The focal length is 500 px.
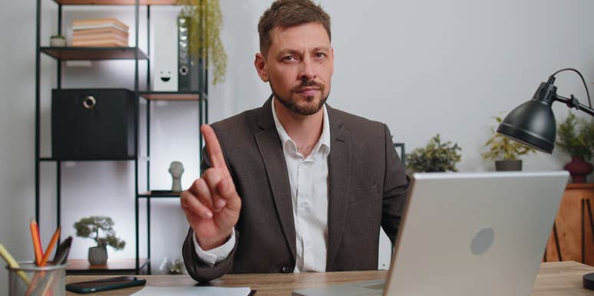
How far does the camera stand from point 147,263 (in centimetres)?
287

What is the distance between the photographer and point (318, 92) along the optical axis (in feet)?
5.08

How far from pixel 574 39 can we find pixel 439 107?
1007mm

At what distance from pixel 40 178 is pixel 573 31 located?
11.3ft

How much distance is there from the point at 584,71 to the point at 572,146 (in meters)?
0.51

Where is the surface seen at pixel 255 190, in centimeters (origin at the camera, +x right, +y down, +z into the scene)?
(-12, 13, 150)

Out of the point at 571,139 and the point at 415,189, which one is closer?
the point at 415,189

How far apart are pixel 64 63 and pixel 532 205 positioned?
2880 millimetres

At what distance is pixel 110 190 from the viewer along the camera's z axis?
3.01 metres

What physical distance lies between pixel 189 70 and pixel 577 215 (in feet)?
7.94

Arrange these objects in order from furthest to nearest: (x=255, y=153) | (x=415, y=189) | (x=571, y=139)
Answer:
(x=571, y=139), (x=255, y=153), (x=415, y=189)

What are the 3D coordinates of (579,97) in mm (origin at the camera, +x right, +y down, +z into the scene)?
(1800, -326, 3178)

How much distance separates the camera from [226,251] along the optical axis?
113 cm

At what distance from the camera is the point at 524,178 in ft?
2.67

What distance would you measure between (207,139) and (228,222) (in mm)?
202

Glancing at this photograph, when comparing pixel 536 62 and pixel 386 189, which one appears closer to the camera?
pixel 386 189

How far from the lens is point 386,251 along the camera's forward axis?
2.88 m

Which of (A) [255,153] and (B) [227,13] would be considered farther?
(B) [227,13]

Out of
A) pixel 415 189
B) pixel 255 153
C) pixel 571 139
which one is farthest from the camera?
pixel 571 139

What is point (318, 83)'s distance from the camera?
155 cm

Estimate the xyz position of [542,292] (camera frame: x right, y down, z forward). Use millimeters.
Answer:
(510, 300, 1033)

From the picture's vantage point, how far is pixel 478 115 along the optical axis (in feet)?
10.4

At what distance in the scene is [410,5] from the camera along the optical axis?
3145 millimetres
